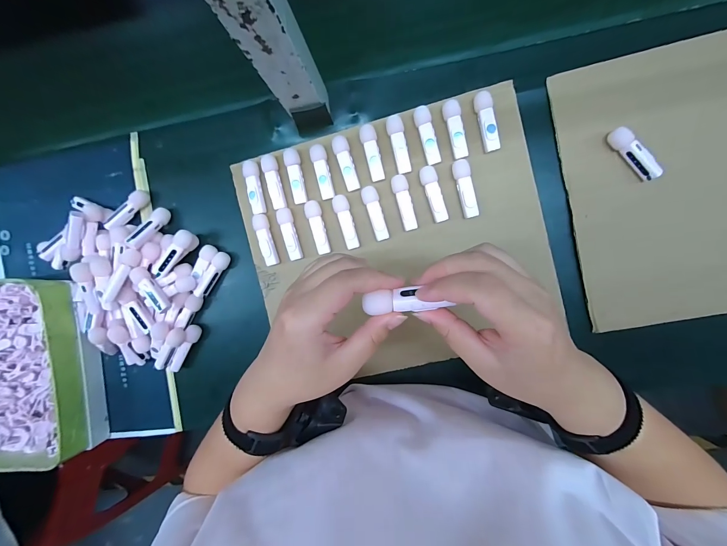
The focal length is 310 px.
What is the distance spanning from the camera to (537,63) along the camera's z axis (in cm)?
34.7

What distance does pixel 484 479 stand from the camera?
0.213 m

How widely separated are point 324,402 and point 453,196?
0.262m

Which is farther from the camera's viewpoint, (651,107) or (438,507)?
(651,107)

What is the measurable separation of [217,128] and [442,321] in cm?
37.1

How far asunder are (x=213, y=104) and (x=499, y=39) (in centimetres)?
52.3

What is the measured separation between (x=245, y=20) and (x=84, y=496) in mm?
1118

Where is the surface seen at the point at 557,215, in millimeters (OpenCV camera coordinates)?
(220, -65, 350)

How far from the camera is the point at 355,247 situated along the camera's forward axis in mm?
372

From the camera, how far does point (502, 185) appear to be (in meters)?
0.350

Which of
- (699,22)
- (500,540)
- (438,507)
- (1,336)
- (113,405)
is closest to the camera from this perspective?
(500,540)

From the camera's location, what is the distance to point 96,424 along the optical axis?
420mm

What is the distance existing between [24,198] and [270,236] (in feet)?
1.260

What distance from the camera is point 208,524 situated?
0.728 ft

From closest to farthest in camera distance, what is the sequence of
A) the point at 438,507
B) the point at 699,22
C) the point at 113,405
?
the point at 438,507 < the point at 699,22 < the point at 113,405

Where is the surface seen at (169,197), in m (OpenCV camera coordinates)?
(-0.258, -0.100, 0.411)

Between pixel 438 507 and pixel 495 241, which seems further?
pixel 495 241

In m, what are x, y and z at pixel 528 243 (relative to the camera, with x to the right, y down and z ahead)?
(0.187, -0.033, 0.350)

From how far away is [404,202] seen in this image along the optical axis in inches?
14.15

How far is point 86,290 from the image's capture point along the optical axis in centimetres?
36.1

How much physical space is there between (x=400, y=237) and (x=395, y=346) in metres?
0.136

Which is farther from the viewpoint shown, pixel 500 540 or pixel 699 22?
pixel 699 22

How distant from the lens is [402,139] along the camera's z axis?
354 mm
